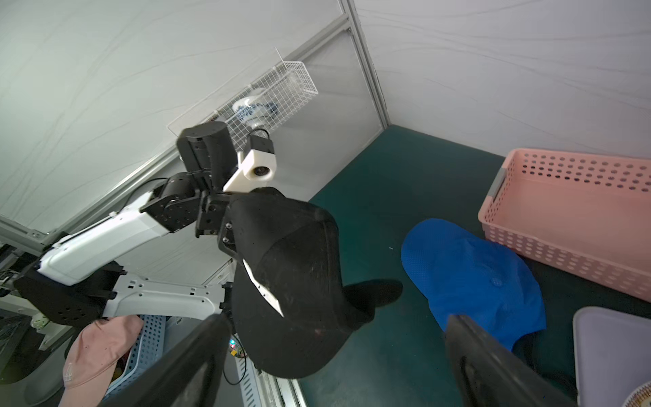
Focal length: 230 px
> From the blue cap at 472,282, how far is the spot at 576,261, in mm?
Approximately 169 mm.
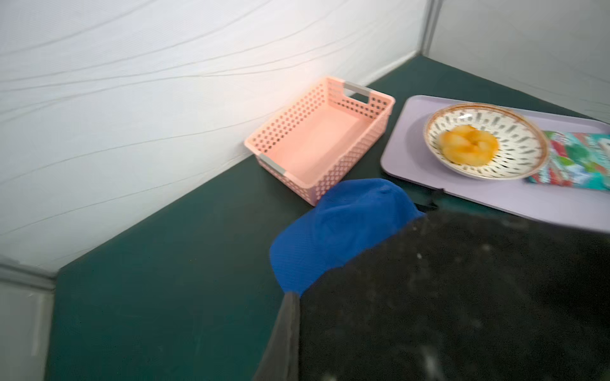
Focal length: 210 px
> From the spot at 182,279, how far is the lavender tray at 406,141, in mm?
Approximately 546 mm.
